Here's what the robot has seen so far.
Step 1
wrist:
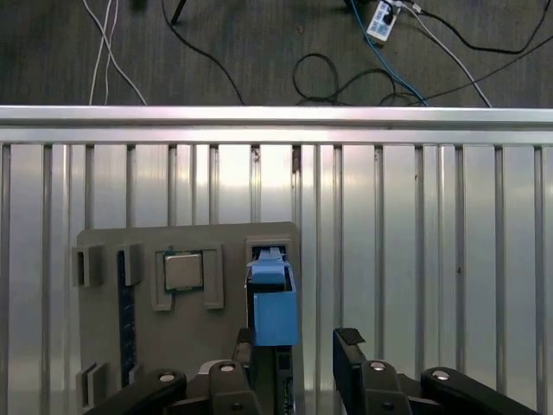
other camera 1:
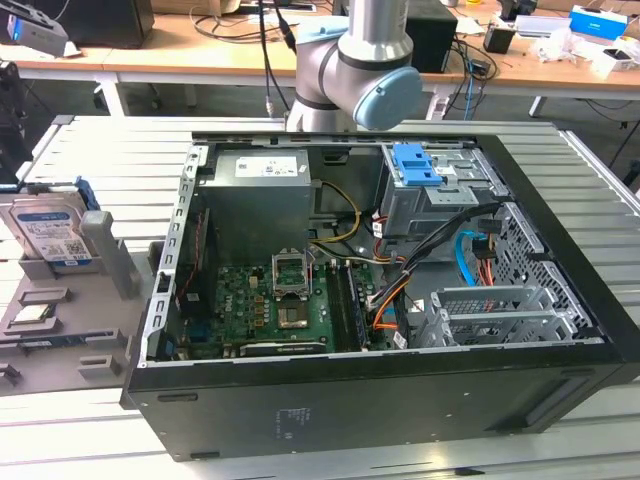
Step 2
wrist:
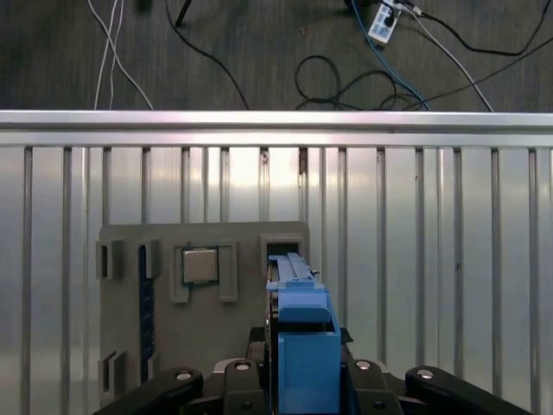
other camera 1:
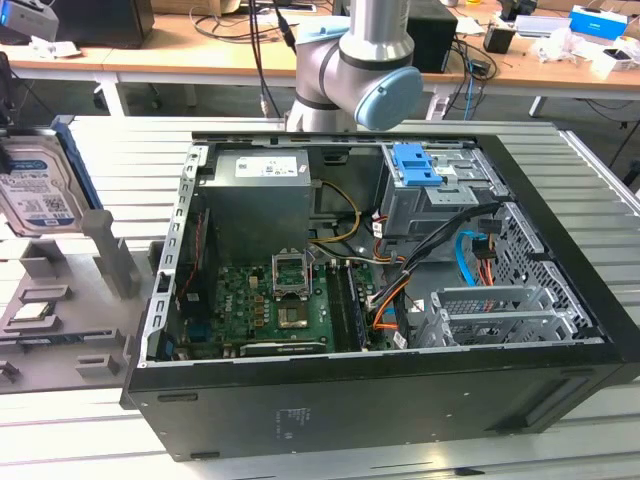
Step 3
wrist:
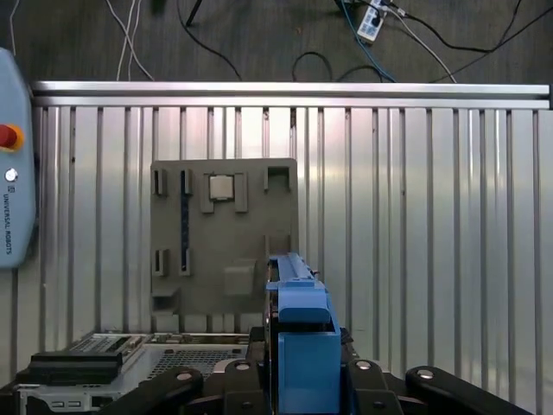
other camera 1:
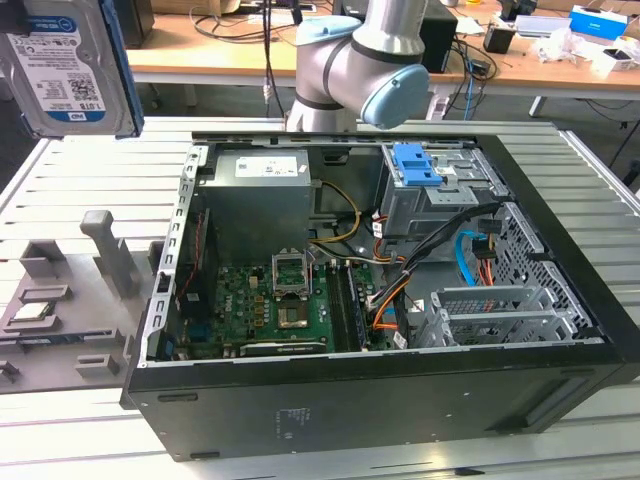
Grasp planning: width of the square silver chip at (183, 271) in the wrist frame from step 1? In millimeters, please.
roughly 34 mm
